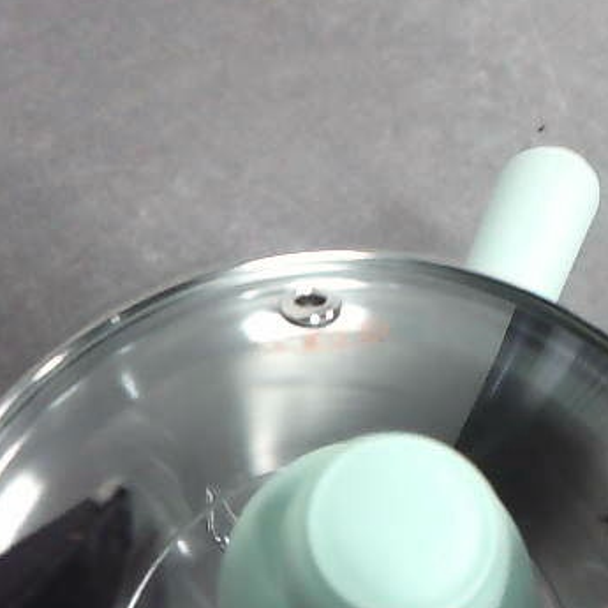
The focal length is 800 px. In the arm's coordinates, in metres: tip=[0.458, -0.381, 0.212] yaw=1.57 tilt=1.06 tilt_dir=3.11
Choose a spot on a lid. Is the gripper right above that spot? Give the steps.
Lid: at (245, 367)
Going straight down, the gripper lands at: (381, 506)
Error right in the image ≈ -0.028 m
Error up in the image ≈ 0.048 m
Image right, in the arm's axes = (cos(yaw), sin(yaw)) = (cos(1.57), sin(1.57)) = (0.001, 1.000)
Image up, in the arm's axes = (-sin(yaw), cos(yaw)) = (-1.000, 0.001)
Move = error right × image right + error up × image up = -0.028 × (0.001, 1.000) + 0.048 × (-1.000, 0.001) = (-0.048, -0.028) m
Target = tip + move = (0.458, -0.381) + (-0.048, -0.028) = (0.410, -0.409) m
Length of the move = √((-0.048)² + (-0.028)²) = 0.056 m
Lined up (within 0.02 m)? 0.056 ≥ 0.02, so no
